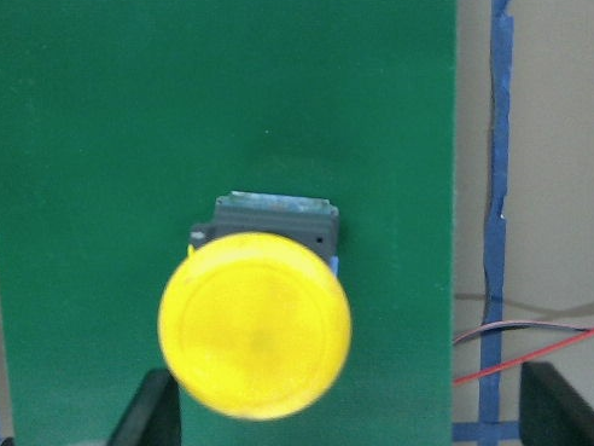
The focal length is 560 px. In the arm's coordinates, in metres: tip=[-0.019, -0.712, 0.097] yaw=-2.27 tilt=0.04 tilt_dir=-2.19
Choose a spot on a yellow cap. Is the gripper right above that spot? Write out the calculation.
Yellow cap: pixel (255, 326)
Going straight down, the gripper lands at: (336, 341)
Gap right in the image ≈ -0.023 m
Gap up in the image ≈ 0.025 m
Image right, in the arm's axes = (cos(yaw), sin(yaw)) = (cos(-2.27), sin(-2.27)) = (-0.644, -0.765)
Image up, in the arm's axes = (-sin(yaw), cos(yaw)) = (0.765, -0.644)
Move = gap right × image right + gap up × image up = -0.023 × (-0.644, -0.765) + 0.025 × (0.765, -0.644) = (0.034, 0.001) m
New position = tip + move = (-0.019, -0.712) + (0.034, 0.001) = (0.015, -0.711) m
Length of the move = √(0.034² + 0.001²) = 0.034 m
Lined up (within 0.02 m)? 0.034 ≥ 0.02, so no
